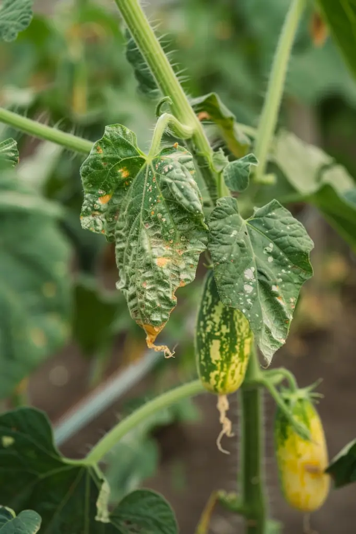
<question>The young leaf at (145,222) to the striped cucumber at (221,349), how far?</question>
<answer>4.9 inches</answer>
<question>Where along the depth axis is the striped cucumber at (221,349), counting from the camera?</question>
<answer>25.0 inches</answer>
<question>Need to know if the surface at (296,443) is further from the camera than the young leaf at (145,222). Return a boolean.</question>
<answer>true</answer>
